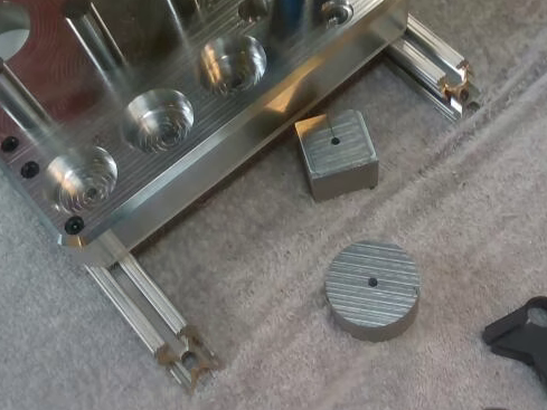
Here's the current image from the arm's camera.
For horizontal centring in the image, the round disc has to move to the left.
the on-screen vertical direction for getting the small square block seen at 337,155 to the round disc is down
